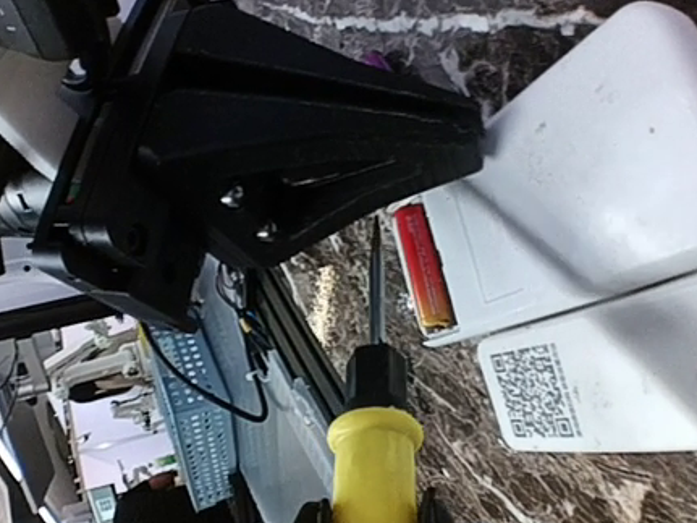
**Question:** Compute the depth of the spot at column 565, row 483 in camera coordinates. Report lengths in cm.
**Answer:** 16.1cm.

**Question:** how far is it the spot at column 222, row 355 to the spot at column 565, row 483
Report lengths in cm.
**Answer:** 58.0cm.

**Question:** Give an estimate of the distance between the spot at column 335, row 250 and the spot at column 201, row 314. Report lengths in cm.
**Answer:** 54.5cm.

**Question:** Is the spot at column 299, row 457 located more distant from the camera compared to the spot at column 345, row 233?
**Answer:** Yes.

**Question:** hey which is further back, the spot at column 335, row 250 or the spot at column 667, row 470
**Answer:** The spot at column 335, row 250.

